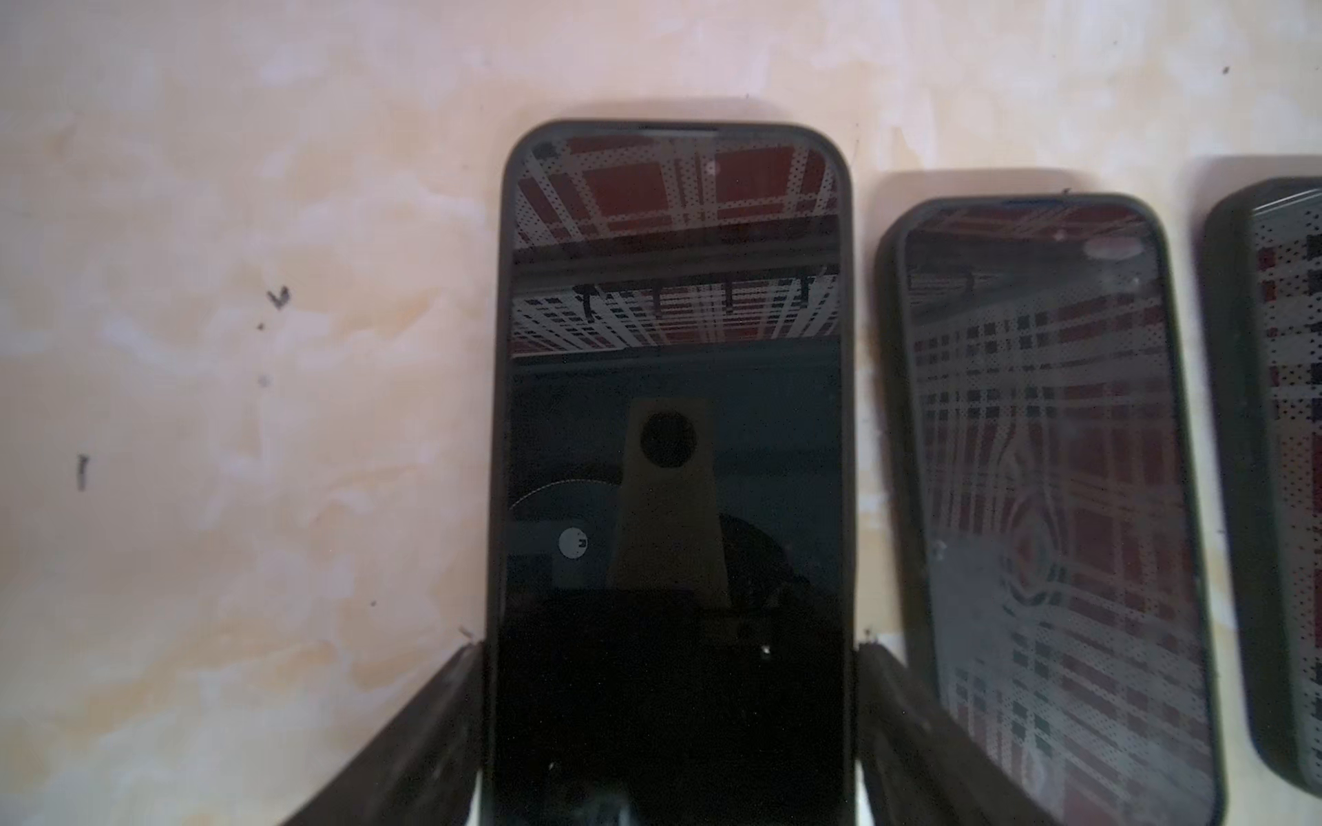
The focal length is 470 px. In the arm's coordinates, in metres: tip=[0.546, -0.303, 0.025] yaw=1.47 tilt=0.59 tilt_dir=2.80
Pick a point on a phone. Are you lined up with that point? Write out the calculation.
Phone: pixel (672, 589)
Where the gripper would land: (666, 676)
Gap right in the image: about 0.001 m
Gap up in the image: about 0.017 m
Image right, in the arm's axes = (cos(yaw), sin(yaw)) = (cos(1.47), sin(1.47)) = (0.101, 0.995)
Image up, in the arm's axes = (-sin(yaw), cos(yaw)) = (-0.995, 0.101)
Move = gap right * image right + gap up * image up = 0.001 * (0.101, 0.995) + 0.017 * (-0.995, 0.101) = (-0.017, 0.003) m
Target = tip + move = (0.546, -0.303) + (-0.017, 0.003) = (0.529, -0.300) m
Length of the move = sqrt((-0.017)^2 + 0.003^2) = 0.017 m
Lined up (within 0.02 m)? 0.017 < 0.02, so yes
